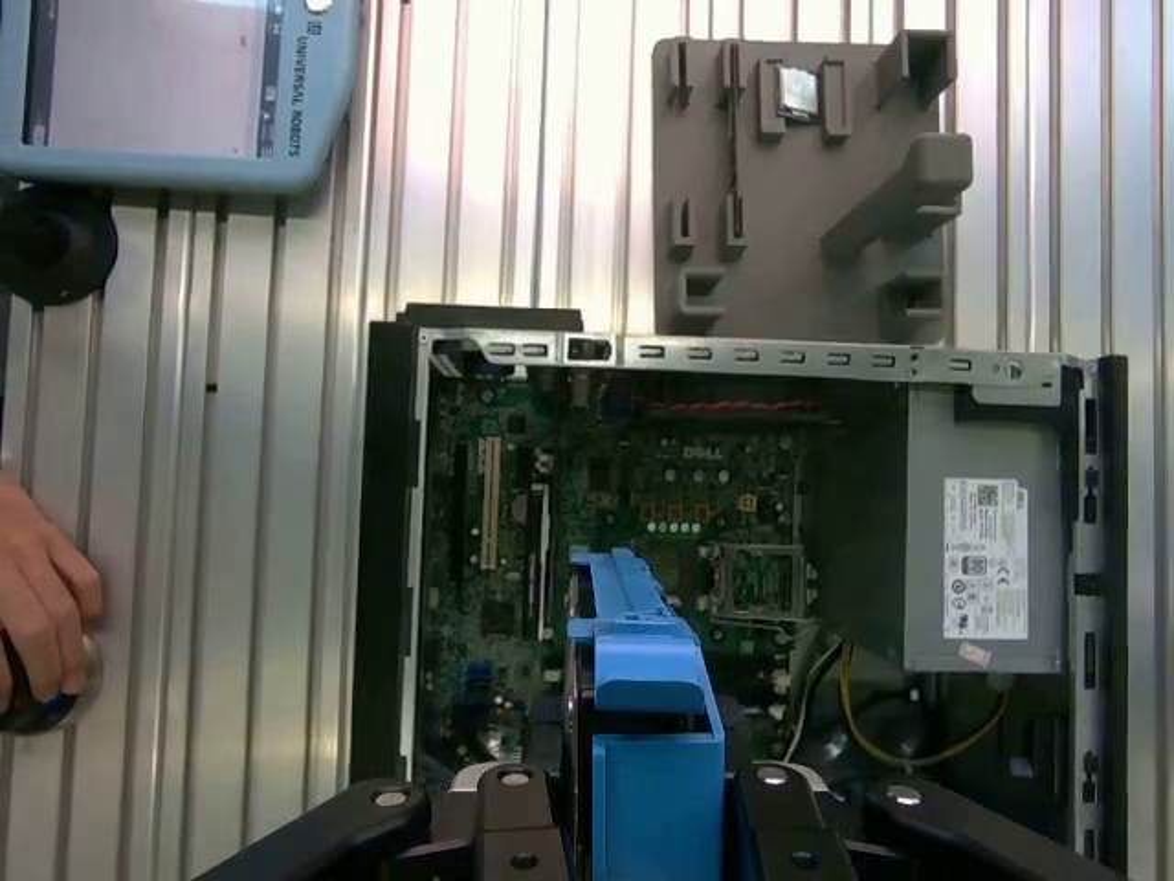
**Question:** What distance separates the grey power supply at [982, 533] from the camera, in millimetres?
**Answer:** It's roughly 354 millimetres from the lens.

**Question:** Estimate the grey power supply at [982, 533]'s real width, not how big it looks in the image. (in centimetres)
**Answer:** Maybe 14.4 centimetres.

